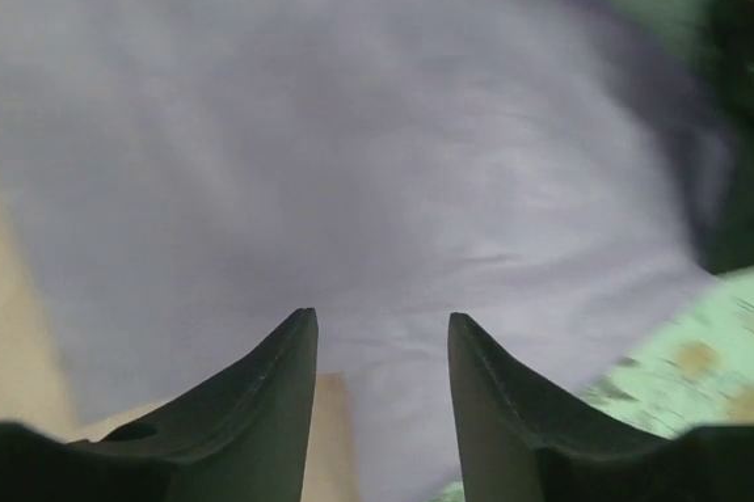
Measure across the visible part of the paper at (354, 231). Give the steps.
Actual size ≈ 34.7 cm
Endpoints: (17, 231), (699, 231)
Apparent size = 699 - 17 = 682 px
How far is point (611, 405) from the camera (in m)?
0.273
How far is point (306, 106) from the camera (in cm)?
26.1
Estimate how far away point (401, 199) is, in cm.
26.5
